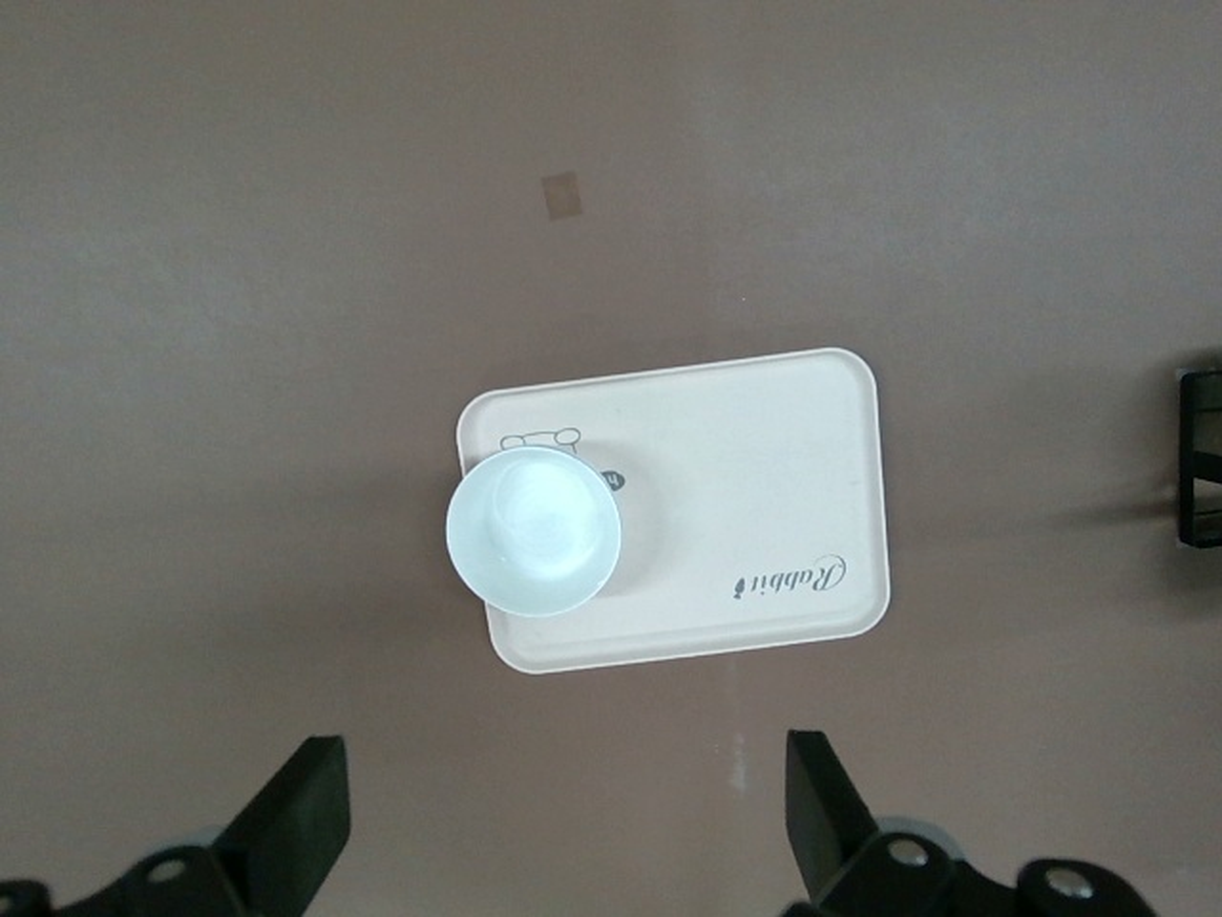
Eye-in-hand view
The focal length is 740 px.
**What's the grasp width for the white bowl at pixel <531, 520>?**
Approximately 4.6 inches.

